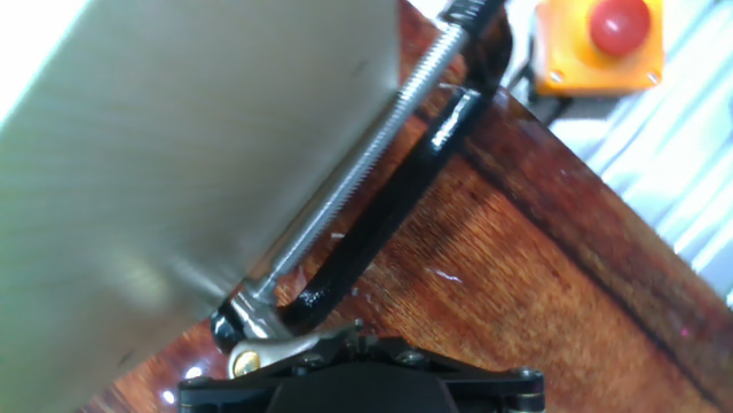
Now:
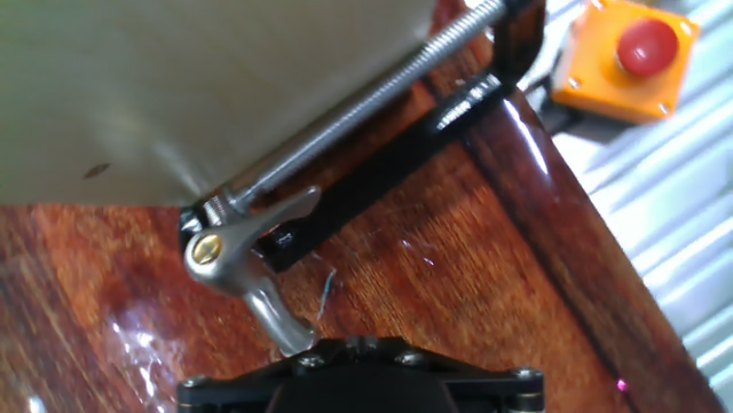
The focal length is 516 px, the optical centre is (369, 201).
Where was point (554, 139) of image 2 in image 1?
[551, 127]
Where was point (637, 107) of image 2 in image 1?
[625, 82]
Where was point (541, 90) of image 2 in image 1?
[524, 81]
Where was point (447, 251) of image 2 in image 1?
[474, 266]
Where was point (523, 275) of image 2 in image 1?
[555, 272]
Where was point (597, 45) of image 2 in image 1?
[570, 33]
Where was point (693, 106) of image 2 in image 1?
[682, 60]
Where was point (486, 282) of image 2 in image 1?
[520, 288]
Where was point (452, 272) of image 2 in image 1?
[485, 286]
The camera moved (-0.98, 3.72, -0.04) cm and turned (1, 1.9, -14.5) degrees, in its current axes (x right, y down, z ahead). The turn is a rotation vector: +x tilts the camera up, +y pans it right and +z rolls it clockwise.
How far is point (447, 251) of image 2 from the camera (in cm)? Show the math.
Match in image 1: (474, 266)
Lens distortion: small
Corrected for the turn = (474, 266) rotated by (-1, -1.9, 14.5) degrees = (436, 297)
Parallax in y = 297 - 251 = 46 px
Pixels from centre = 297 - 201 = 96 px
Depth = (focal length · move down - pixels from centre · move ahead) / parallax = (516 · 3.72 - 96 · (-0.04)) / 46 = (1919.52 - (-3.84)) / 46 = 1923.36 / 46 = 41.8 cm
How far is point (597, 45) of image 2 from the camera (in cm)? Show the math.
Match in image 1: (570, 33)
Lens distortion: small
Corrected for the turn = (570, 33) rotated by (-1, -1.9, 14.5) degrees = (584, 97)
Parallax in y = 97 - 45 = 52 px
Pixels from centre = 97 - 201 = -104 px
Depth = (focal length · move down - pixels from centre · move ahead) / parallax = (516 · 3.72 - (-104) · (-0.04)) / 52 = (1919.52 - 4.16) / 52 = 1915.36 / 52 = 36.8 cm
